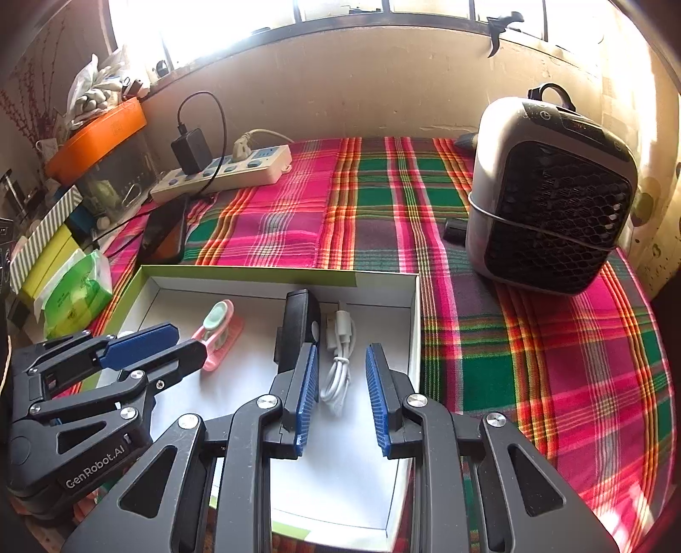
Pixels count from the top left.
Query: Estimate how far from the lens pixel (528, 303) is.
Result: 15.9 centimeters
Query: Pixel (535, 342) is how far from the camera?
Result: 14.0 centimeters
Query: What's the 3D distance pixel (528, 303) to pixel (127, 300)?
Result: 33.4 centimeters
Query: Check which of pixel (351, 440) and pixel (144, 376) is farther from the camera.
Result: pixel (351, 440)
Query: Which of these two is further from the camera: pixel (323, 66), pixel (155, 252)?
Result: pixel (323, 66)
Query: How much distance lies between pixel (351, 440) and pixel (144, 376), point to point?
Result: 11.2 centimeters
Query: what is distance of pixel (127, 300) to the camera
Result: 18.1 centimeters
